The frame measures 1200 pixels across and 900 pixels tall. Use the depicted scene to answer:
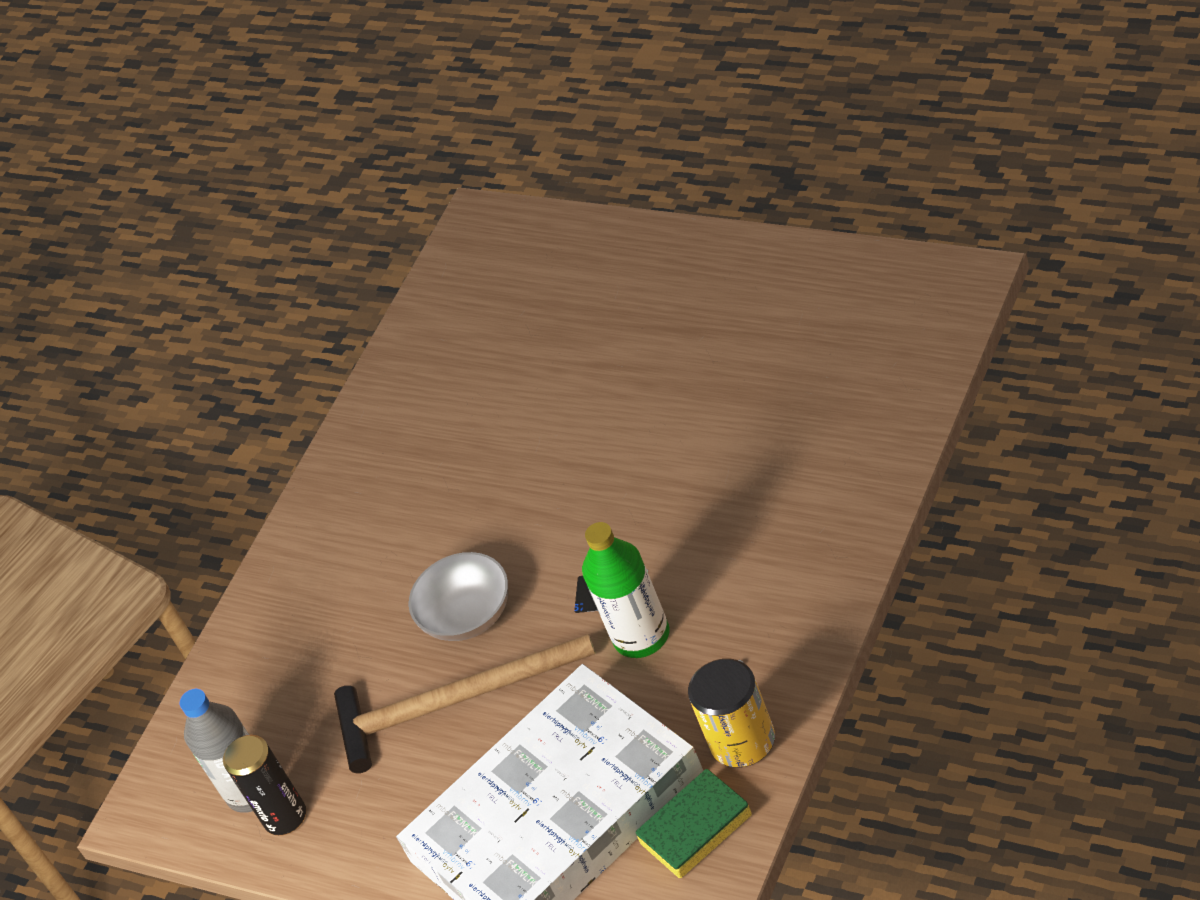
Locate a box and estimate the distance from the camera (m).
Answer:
[552, 798], 2.911 m

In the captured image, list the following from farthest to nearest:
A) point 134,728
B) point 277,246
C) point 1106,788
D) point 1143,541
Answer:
point 277,246
point 134,728
point 1143,541
point 1106,788

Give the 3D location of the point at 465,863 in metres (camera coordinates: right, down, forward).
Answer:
(-0.145, 0.445, 2.887)

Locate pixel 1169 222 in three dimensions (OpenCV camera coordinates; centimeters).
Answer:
(96.5, -38.5, 454.7)

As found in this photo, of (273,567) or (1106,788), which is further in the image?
(1106,788)

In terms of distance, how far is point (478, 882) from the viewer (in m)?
2.866

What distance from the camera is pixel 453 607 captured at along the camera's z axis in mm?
3190

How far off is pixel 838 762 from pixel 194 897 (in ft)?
3.362

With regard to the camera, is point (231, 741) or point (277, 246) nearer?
point (231, 741)

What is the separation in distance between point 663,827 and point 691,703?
13.7 cm

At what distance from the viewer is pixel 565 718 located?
117.18 inches

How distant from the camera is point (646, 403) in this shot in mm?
3326

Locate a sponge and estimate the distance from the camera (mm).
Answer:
(693, 823), 2880 mm

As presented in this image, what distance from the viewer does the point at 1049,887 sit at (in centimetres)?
379.3

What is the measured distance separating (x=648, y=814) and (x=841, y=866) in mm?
1061

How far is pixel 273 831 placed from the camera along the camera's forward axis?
9.958ft

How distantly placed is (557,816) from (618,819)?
0.226 feet

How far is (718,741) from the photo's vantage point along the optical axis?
114.34 inches

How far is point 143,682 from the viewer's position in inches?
176.60
